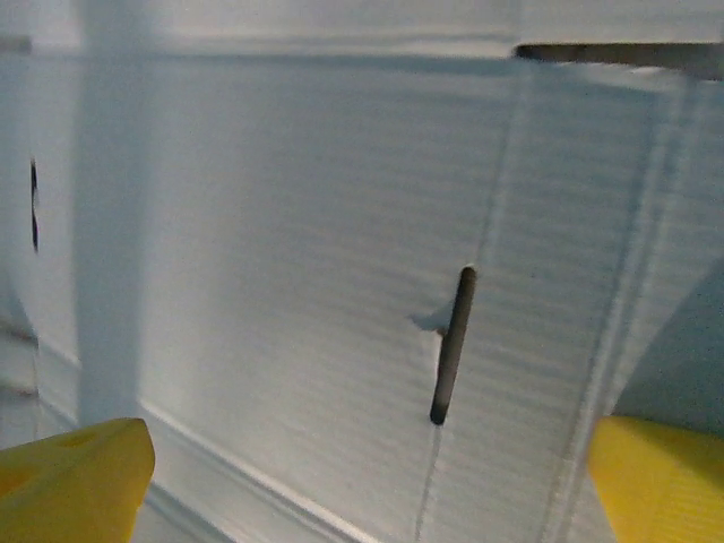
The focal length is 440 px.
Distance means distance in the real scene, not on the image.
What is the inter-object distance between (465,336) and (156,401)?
12.5cm

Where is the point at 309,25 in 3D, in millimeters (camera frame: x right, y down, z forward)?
(-15, -69, 122)

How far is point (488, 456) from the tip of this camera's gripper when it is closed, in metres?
0.033

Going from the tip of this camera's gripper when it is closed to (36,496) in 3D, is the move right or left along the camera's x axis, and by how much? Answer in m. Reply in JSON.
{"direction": "left", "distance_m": 0.048}

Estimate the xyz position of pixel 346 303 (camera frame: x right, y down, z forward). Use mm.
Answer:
(-5, 8, 122)

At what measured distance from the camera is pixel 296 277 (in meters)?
0.130

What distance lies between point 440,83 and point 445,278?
0.047 meters

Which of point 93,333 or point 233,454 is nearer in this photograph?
point 233,454

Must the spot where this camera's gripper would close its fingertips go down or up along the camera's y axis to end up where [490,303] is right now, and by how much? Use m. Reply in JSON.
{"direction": "up", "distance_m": 0.028}

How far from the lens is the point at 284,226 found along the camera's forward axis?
5.17 inches

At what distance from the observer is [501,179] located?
10.0 cm

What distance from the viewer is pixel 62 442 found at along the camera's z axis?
0.079 meters

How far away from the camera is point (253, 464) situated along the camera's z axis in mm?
145

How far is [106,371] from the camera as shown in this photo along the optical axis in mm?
184

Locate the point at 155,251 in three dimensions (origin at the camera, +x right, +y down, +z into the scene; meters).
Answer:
(-0.076, -0.009, 0.162)

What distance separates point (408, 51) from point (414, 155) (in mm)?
25

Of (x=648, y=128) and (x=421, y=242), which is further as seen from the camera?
(x=421, y=242)

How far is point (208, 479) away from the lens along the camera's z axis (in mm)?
157

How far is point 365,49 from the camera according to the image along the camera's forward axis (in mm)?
114

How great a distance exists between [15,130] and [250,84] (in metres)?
0.149

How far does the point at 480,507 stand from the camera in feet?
0.354

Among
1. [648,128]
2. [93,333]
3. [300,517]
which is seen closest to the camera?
[648,128]

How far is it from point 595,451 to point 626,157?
6.1cm

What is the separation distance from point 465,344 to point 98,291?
154 mm

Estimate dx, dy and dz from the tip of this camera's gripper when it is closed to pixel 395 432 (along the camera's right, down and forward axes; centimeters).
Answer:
(0.7, 0.7, 2.5)

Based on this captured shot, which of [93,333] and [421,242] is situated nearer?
[421,242]

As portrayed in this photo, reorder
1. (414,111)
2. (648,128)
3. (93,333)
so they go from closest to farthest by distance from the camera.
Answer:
(648,128)
(414,111)
(93,333)
